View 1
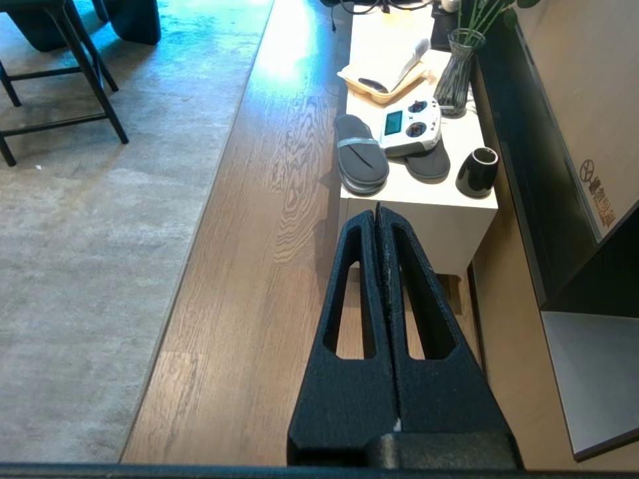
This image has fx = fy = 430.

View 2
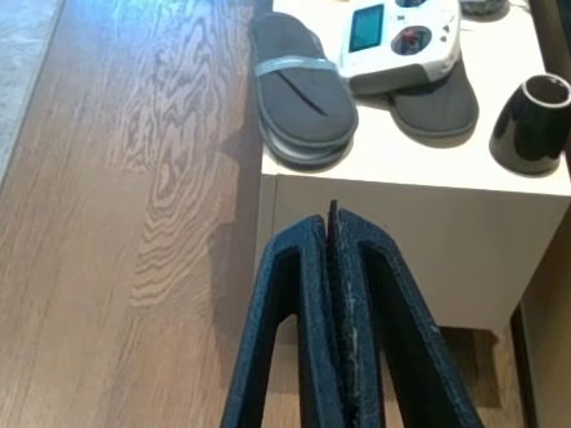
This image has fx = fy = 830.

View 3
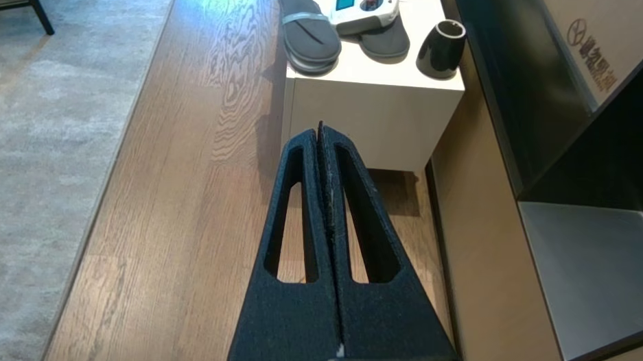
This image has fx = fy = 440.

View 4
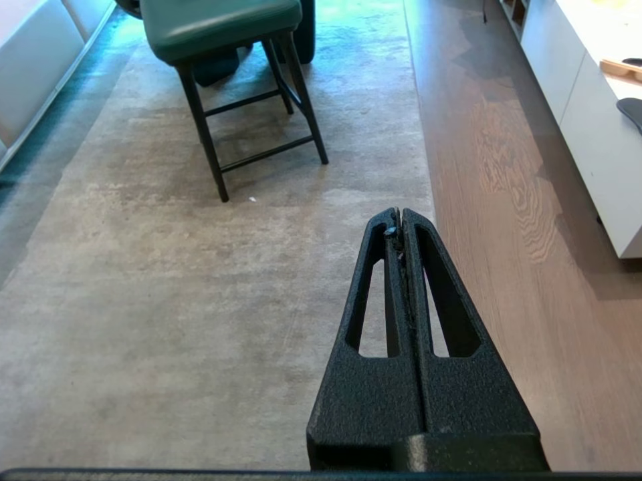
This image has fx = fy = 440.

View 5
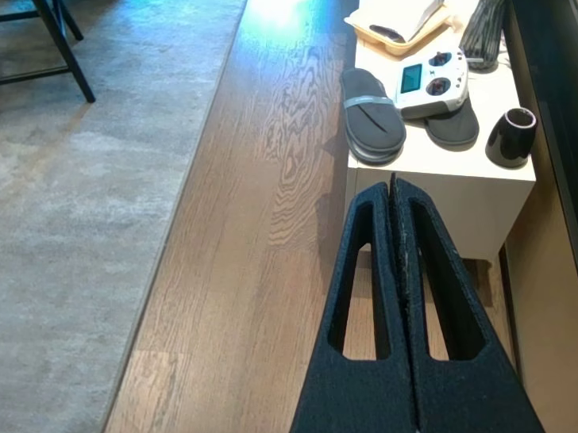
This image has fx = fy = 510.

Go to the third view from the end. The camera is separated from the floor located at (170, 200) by 1.154 metres.
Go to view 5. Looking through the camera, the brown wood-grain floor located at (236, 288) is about 1.304 metres away.
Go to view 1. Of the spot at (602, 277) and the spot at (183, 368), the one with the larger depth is the spot at (183, 368).
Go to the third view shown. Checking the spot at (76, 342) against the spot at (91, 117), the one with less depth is the spot at (76, 342).
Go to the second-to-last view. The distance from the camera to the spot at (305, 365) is 1.186 metres.
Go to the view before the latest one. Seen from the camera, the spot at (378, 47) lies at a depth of 2.155 metres.
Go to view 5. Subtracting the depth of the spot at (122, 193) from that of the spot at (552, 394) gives -0.572 metres.
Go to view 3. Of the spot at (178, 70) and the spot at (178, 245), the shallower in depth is the spot at (178, 245).
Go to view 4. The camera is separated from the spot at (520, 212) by 1.398 metres.
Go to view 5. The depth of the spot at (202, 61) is 1.877 metres.
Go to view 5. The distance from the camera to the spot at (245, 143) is 1.619 metres.
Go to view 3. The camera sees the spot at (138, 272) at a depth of 1.032 metres.
